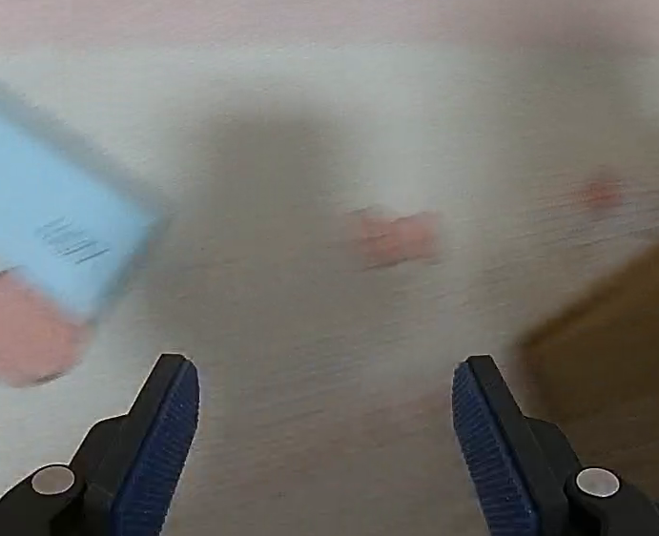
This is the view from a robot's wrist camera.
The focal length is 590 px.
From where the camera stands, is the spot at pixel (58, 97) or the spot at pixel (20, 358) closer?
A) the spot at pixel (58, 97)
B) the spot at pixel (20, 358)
B
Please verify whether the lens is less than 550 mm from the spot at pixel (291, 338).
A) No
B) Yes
B
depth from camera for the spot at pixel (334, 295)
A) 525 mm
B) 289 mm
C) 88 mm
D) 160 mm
B
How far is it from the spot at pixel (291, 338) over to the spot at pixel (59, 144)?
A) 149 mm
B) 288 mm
A
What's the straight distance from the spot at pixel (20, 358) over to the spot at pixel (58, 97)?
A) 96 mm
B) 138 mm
B
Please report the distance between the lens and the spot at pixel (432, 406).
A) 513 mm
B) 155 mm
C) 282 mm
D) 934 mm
C
